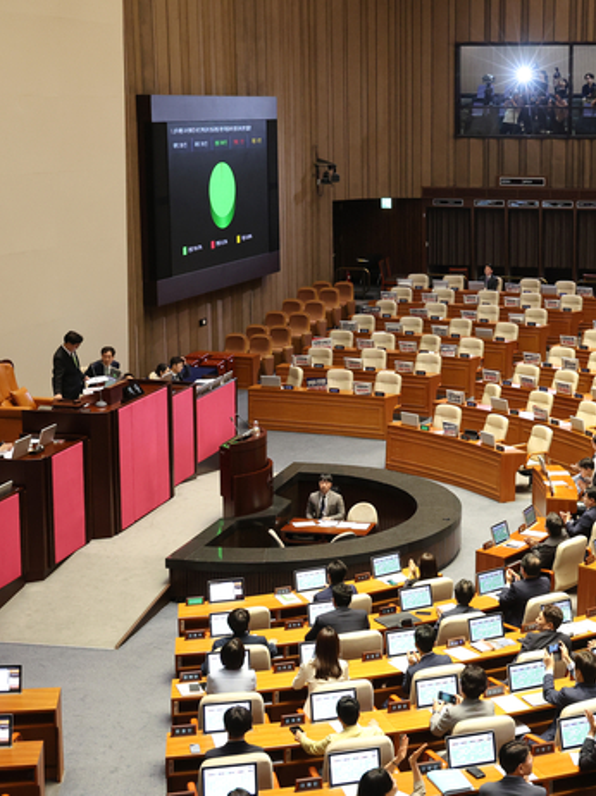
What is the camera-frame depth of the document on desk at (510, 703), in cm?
807.8
